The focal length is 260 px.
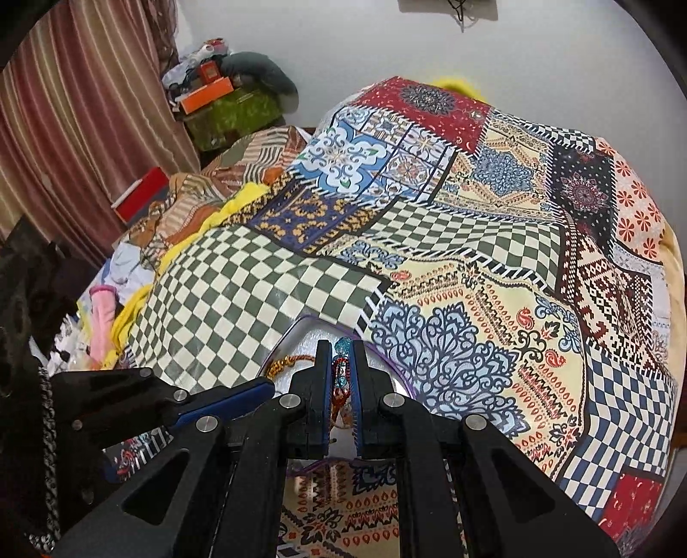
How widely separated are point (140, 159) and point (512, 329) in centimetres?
187.4

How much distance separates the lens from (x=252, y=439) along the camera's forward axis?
0.060 metres

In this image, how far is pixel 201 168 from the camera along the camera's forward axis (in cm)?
152.4

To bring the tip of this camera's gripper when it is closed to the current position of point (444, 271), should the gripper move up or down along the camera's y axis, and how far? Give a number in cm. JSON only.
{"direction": "up", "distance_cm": 4.6}

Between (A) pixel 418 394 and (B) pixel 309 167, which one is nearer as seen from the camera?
(A) pixel 418 394

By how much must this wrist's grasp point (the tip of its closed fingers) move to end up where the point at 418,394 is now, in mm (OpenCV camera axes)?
(51, 33, 22)

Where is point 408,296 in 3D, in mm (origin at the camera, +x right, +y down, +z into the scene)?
(52, 9, 181)

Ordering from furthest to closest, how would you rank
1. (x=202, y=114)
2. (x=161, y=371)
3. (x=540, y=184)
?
(x=202, y=114) > (x=540, y=184) > (x=161, y=371)

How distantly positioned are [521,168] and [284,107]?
153.2 cm

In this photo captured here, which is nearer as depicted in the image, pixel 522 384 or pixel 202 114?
pixel 522 384

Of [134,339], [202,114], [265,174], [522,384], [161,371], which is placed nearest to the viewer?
[522,384]

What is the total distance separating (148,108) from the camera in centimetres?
105.4

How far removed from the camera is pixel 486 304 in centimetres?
17.6

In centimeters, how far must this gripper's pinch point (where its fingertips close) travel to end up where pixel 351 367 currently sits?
2.7

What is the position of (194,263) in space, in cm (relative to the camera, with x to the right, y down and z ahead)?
(-14.0, -2.0, 23.9)

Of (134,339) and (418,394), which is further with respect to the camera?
(134,339)

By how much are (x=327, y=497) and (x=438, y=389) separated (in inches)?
3.79

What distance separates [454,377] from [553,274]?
5.51 inches

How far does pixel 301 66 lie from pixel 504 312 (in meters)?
1.554

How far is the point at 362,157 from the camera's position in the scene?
360 mm

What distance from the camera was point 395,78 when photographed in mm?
465

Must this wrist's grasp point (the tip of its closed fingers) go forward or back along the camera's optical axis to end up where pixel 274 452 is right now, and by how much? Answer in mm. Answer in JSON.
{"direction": "back", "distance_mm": 72}

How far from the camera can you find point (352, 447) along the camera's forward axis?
12.1 cm

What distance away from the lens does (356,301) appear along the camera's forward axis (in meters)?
0.188

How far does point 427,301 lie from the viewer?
0.177 metres

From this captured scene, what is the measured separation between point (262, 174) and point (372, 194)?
57.1 cm

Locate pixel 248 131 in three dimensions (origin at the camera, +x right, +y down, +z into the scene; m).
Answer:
(-0.479, -0.847, 1.249)
